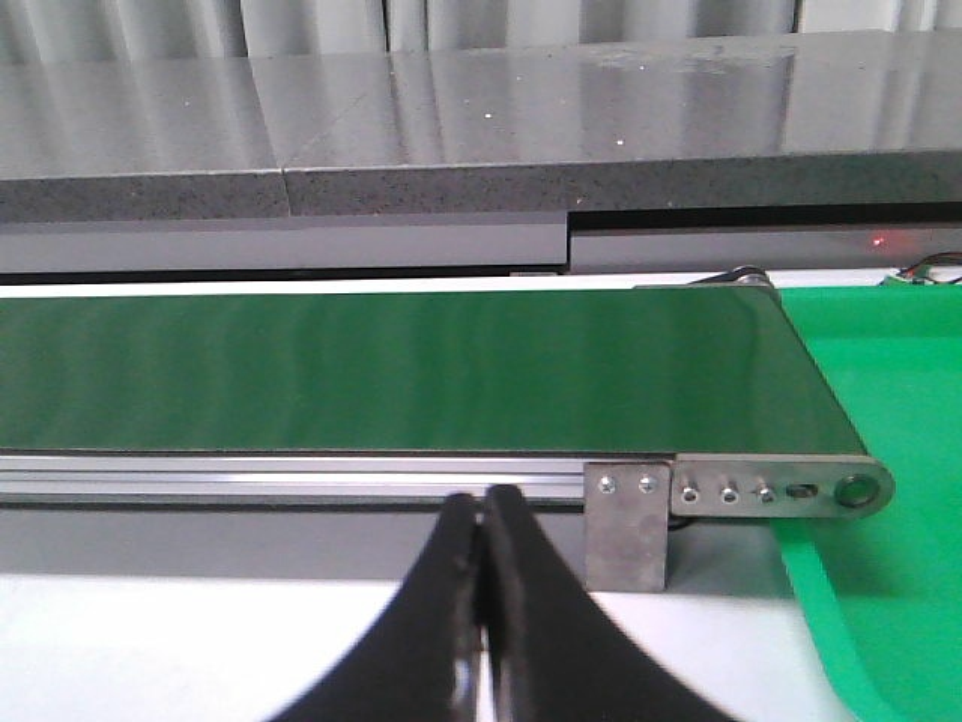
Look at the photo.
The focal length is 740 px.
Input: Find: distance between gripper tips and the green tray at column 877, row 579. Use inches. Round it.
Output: ~10 inches
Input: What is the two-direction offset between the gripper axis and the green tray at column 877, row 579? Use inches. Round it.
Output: right 6 inches, then down 5 inches
